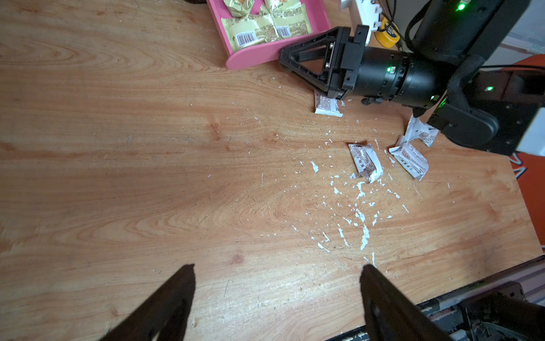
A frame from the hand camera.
Which half of the picture would contain the white packet seen at <364, 155>, right or left, after a flip that keeps the left and right edges where they are?
Answer:
Right
Measuring distance in pixels from the image's bottom edge, which of the yellow packet seen at <252, 30> or the white packet seen at <364, 155> is farther?
Answer:
The yellow packet
If this image were spun half a turn, would the gripper appear left of the white packet seen at <364, 155>?
Answer:
No
